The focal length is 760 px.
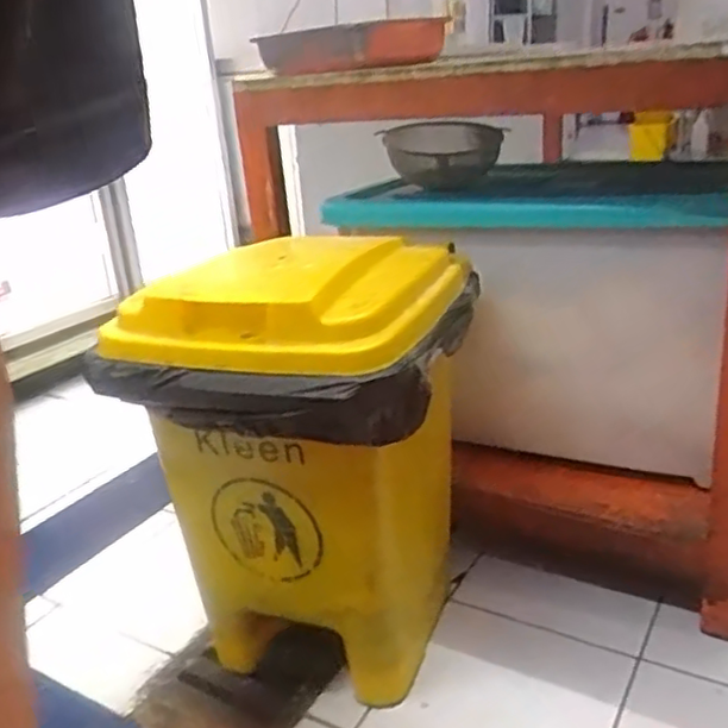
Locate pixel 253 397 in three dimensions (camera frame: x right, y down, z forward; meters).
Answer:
(-0.122, 0.038, 0.834)

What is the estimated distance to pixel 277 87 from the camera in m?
1.226

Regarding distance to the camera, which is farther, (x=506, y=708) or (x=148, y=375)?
(x=506, y=708)

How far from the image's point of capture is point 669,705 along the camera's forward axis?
1.056 m

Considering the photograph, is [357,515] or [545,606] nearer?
[357,515]

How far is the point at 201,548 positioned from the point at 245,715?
0.882 feet

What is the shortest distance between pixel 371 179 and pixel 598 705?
2.941 feet

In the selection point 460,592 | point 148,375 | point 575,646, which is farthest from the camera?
point 460,592

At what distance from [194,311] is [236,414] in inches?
5.15

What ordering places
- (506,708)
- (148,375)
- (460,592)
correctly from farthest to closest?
(460,592)
(506,708)
(148,375)

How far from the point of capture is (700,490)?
1.188 meters

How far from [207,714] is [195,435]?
0.444 meters

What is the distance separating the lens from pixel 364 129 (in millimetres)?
1300

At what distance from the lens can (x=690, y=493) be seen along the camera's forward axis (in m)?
1.195

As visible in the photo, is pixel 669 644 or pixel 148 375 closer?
pixel 148 375

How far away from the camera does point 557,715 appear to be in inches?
40.61

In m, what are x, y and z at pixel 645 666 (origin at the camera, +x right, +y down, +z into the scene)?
(0.413, 0.445, 1.106)

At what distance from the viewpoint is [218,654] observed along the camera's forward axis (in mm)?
1135

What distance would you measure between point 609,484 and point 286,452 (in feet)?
1.880

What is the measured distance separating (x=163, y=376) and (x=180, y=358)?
0.027 m

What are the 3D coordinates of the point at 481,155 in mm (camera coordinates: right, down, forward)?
(214, -381, 1384)

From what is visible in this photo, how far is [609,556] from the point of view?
1.239 metres

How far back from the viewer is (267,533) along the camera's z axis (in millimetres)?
970
